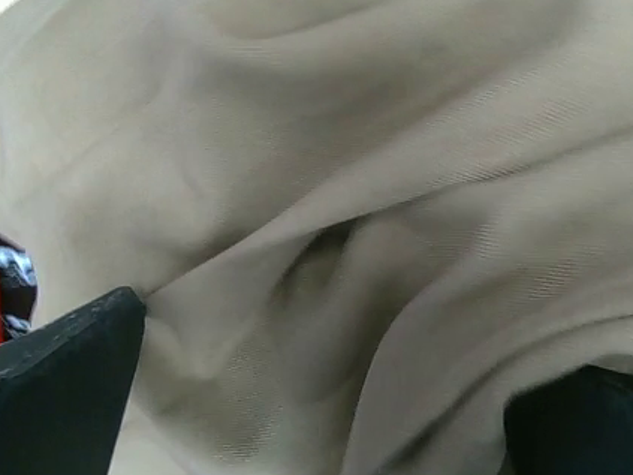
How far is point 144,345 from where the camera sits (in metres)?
0.145

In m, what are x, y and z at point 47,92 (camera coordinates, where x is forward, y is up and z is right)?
(0.149, 0.037, -0.069)

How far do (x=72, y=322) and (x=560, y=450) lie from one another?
0.094 metres

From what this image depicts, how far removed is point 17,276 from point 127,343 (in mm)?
344

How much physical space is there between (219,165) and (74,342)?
1.85 inches

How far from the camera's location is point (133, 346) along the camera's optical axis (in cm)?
14.0

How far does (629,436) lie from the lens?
81mm

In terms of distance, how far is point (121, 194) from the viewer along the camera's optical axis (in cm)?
13.9

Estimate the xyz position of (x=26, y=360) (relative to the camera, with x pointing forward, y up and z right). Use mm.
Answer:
(94, -20, -46)

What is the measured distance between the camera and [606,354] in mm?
91

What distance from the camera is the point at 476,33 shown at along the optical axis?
10.5 centimetres

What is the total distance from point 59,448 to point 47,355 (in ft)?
0.058

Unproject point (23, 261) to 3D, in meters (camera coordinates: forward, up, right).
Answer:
(0.425, -0.017, -0.214)

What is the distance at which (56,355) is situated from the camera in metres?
0.100

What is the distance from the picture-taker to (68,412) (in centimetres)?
10.5

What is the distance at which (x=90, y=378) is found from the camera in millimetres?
115
